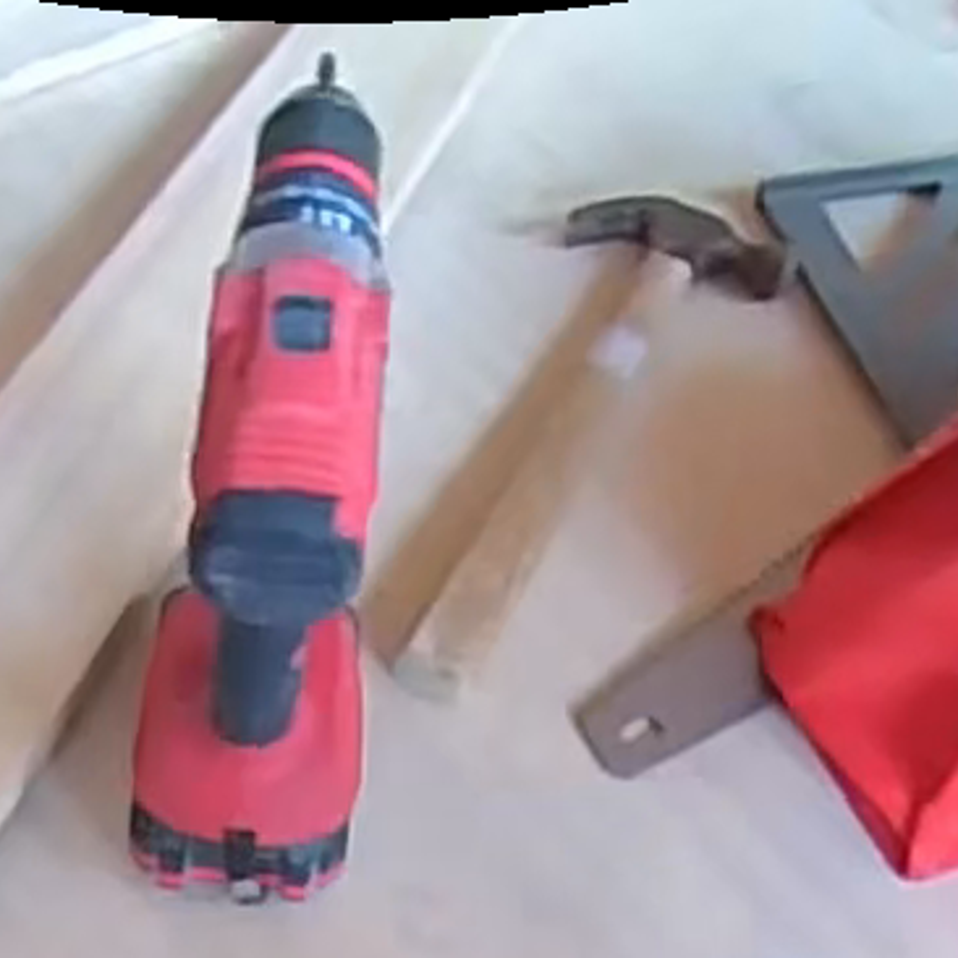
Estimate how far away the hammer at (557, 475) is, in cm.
75.1
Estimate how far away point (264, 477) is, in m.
0.555
